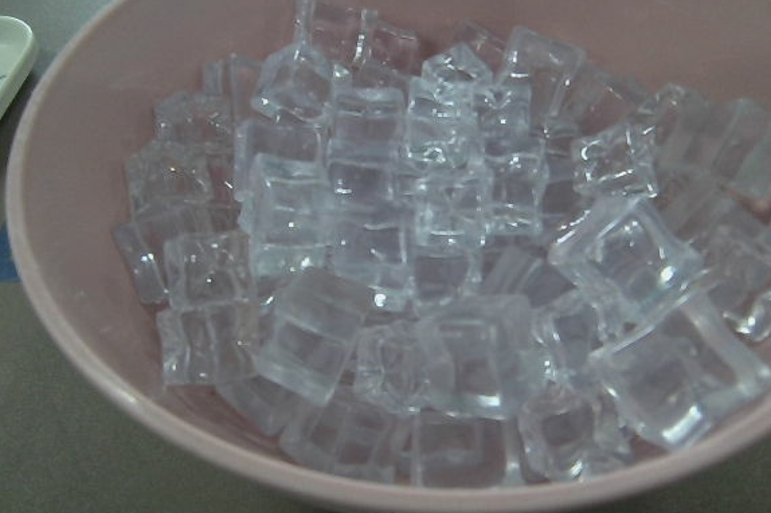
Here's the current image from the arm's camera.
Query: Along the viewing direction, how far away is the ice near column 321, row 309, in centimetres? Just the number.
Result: 15.3
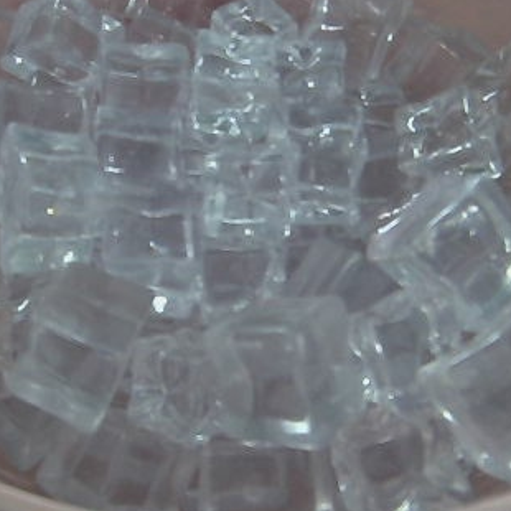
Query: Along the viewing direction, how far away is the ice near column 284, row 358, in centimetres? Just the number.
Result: 14.6
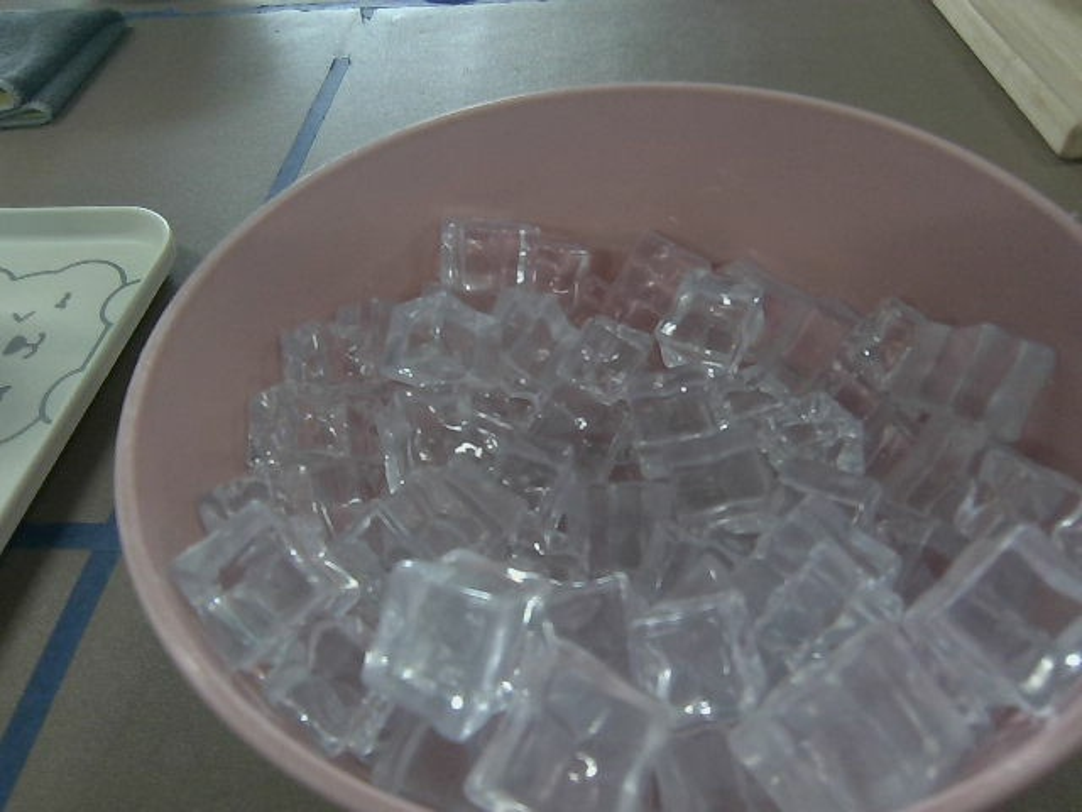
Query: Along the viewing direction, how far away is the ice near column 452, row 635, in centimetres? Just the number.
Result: 13.9
